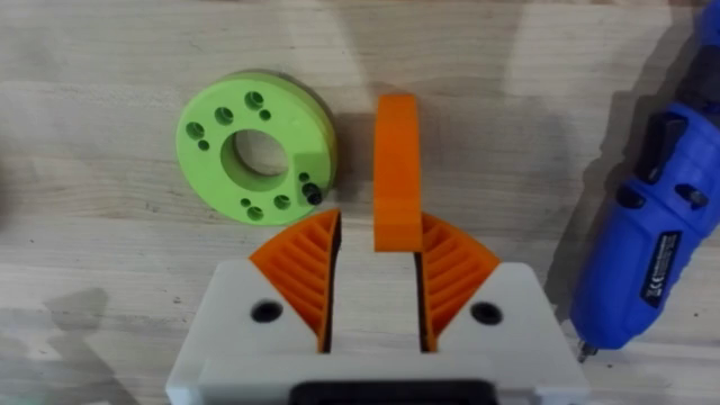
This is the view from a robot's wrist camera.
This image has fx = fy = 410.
Seen from the camera, which is farther off, pixel [693, 107] or pixel [465, 342]? -> pixel [693, 107]
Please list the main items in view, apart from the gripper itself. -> Green disc with holes, orange piece, blue electric screwdriver
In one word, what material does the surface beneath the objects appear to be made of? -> Wood
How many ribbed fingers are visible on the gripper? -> There are two ribbed fingers visible.
Depth to pixel [669, 55], please. In mm, please. Number only. -> 210
I'd like to know which is nearer the camera: the small dark screw near [313, 196] or pixel [12, 272]. -> small dark screw near [313, 196]
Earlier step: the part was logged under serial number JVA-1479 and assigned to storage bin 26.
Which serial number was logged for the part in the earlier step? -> Serial number JVA-1479
